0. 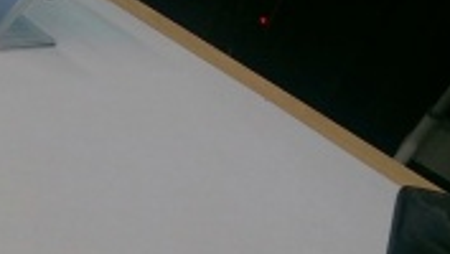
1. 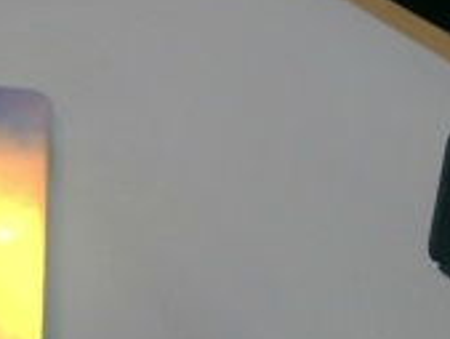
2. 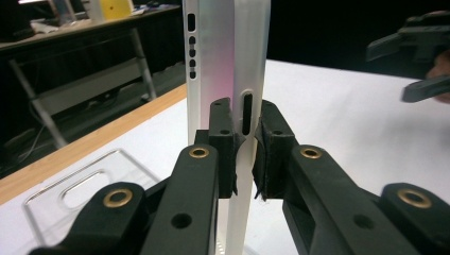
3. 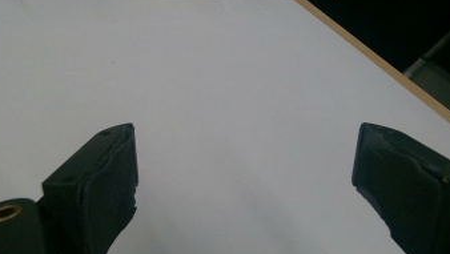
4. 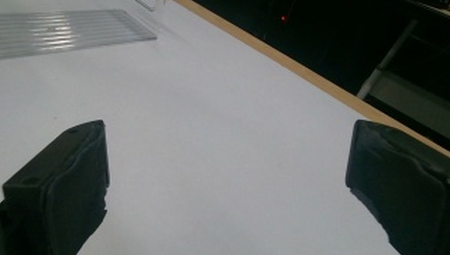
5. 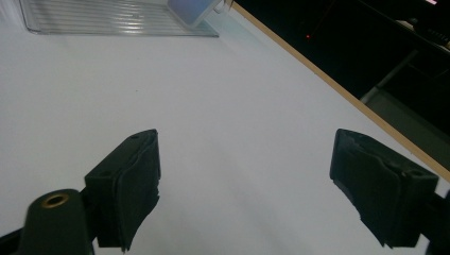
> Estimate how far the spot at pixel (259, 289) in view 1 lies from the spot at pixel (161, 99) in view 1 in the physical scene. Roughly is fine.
12 cm.
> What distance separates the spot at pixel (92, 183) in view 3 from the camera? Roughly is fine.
6 cm.
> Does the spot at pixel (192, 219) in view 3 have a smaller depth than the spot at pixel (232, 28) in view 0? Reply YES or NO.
YES.
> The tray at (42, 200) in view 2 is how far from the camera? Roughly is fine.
31 cm.
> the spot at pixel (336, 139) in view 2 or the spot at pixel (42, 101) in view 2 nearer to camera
The spot at pixel (336, 139) in view 2.
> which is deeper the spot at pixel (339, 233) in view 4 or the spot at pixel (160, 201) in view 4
The spot at pixel (339, 233) in view 4.
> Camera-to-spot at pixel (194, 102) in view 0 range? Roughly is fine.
45 cm.
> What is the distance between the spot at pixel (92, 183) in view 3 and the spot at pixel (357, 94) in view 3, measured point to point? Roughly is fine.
31 cm.
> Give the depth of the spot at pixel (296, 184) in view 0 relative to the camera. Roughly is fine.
40 cm.
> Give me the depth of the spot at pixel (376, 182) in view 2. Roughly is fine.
29 cm.
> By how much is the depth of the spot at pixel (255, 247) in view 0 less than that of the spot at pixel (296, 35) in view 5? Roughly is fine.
145 cm.
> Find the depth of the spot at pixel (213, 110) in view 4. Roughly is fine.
32 cm.
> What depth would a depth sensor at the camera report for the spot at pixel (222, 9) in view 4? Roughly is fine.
166 cm.
